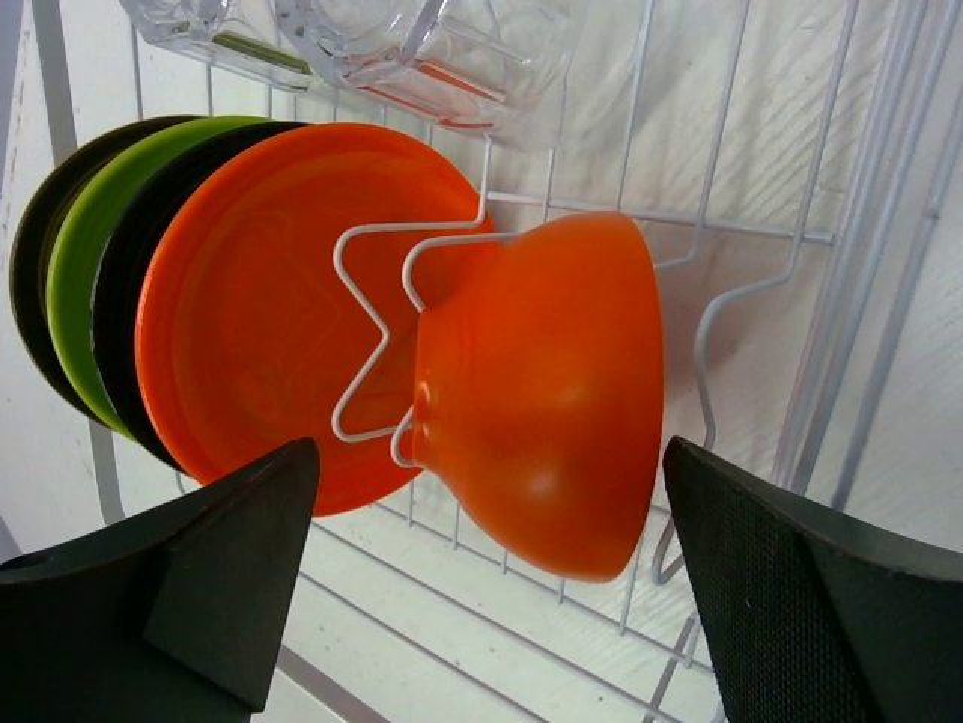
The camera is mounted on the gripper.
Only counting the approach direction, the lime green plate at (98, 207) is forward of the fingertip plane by 8.9 cm.
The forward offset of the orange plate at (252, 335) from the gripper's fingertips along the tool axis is 6.0 cm.
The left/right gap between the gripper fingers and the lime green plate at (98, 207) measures 13.4 cm to the left.
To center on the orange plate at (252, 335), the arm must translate left.
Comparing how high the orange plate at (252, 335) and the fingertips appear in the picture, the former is higher.
